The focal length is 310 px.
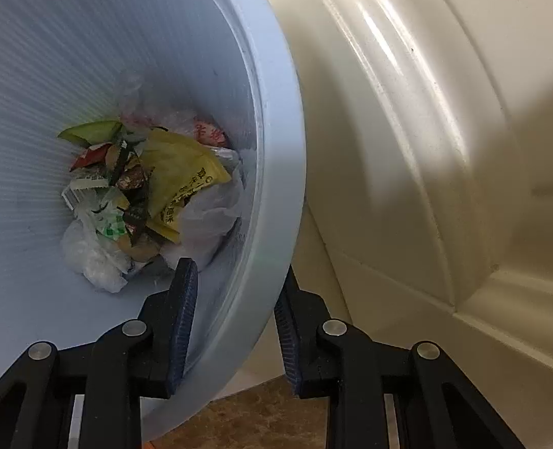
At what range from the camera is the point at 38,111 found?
0.178 metres

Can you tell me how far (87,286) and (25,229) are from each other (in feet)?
0.240

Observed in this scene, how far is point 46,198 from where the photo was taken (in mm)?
220

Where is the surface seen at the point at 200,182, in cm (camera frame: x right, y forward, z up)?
(-5.1, 20.9, 2.8)

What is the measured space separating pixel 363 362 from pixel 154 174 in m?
0.200

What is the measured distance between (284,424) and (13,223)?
38.6 cm

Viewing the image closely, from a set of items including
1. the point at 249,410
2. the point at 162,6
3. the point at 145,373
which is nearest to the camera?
the point at 145,373

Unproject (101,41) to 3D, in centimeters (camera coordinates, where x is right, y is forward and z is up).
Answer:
(-10.2, 14.4, 11.0)

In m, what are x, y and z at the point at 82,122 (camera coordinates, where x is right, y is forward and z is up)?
(-0.159, 0.214, 0.083)

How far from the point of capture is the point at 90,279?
23.2 cm

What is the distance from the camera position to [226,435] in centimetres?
35.9

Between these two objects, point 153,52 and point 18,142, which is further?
point 18,142

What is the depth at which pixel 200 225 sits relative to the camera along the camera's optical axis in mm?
223

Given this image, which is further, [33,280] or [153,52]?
[33,280]

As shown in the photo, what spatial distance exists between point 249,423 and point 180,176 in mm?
337

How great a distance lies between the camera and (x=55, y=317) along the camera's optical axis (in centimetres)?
17.6

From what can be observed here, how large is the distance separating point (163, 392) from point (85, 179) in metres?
0.224

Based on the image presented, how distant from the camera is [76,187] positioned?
0.225 m

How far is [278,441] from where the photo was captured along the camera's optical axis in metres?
0.358

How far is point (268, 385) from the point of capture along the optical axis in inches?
14.07

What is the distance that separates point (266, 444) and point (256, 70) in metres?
0.449

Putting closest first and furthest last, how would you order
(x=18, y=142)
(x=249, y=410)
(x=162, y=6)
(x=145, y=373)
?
(x=145, y=373) < (x=162, y=6) < (x=18, y=142) < (x=249, y=410)
